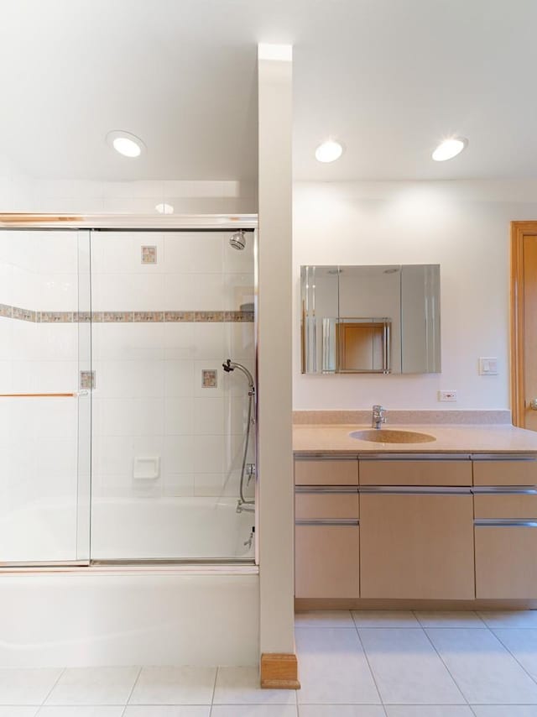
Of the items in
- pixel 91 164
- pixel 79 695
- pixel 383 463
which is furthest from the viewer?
pixel 91 164

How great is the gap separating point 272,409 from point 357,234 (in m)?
1.53

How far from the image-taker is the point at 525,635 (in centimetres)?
176

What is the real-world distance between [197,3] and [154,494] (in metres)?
2.18

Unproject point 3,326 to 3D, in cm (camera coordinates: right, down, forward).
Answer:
(-141, -17, 205)

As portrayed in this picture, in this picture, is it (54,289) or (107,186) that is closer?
(54,289)

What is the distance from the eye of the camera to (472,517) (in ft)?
6.05

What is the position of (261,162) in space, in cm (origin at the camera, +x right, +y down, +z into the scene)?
(-3, -76, 150)

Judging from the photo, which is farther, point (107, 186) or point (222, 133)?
point (107, 186)

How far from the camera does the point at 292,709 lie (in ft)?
4.41

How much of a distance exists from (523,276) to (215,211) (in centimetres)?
205

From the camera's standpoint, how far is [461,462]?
1.86 meters

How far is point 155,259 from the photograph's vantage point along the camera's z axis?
203 centimetres

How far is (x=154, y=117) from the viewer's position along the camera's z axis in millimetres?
1937

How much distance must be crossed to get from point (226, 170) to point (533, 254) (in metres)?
2.04

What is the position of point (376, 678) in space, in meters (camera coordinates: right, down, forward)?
(0.42, 1.25, 1.50)

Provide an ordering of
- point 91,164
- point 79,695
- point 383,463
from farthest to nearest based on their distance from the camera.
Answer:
point 91,164 → point 383,463 → point 79,695

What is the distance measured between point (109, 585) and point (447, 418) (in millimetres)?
2080

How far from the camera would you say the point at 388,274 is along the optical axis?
8.13 ft

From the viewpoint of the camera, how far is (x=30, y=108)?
6.10ft

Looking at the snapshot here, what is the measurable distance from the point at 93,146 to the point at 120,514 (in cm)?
202

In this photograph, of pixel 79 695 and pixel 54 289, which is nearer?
pixel 79 695

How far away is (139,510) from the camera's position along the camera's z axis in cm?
209
